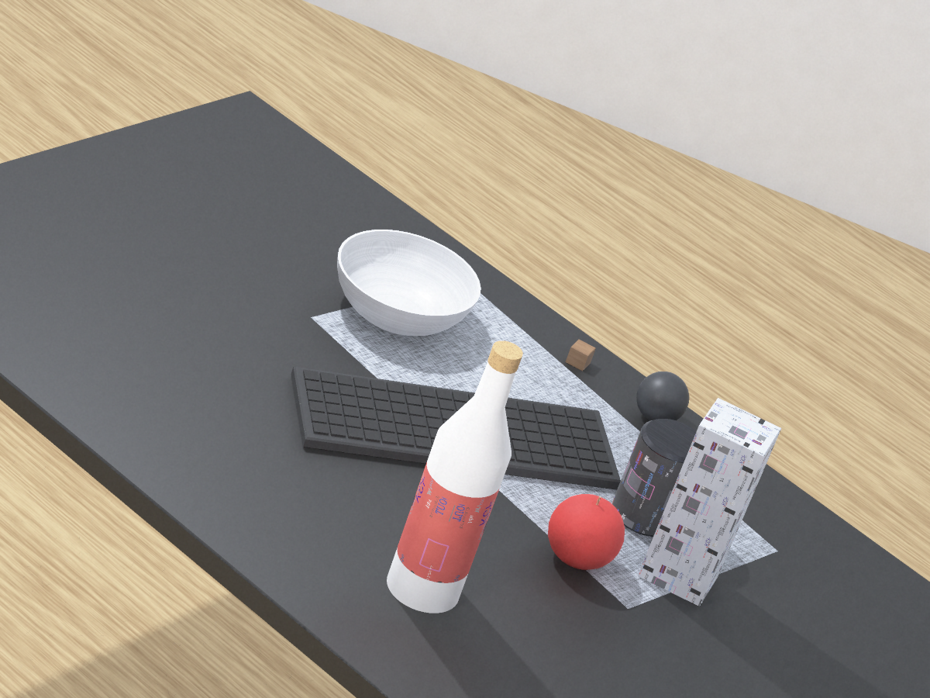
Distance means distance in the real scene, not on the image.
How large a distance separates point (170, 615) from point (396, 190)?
1395mm

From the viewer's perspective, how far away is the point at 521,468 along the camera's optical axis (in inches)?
119.17

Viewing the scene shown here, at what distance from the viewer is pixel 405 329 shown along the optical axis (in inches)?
124.14

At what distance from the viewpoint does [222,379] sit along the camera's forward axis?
3.026 metres

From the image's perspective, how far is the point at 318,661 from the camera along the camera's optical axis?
2.726 metres

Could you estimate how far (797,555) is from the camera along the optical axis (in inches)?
120.57

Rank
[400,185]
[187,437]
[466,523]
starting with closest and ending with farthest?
[466,523] < [187,437] < [400,185]

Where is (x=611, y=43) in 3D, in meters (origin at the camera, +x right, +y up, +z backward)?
(0.293, 0.614, -5.615)

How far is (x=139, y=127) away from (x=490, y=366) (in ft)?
2.956

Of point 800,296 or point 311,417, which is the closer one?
point 311,417

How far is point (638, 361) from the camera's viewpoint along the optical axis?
4988mm

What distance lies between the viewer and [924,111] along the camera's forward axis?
18.033 feet

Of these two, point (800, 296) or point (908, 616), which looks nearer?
point (908, 616)

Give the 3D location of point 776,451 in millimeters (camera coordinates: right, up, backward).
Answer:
(544, -179, -4876)

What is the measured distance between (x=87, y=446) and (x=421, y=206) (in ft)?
7.876

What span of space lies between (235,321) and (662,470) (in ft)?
1.700

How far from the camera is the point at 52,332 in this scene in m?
3.009
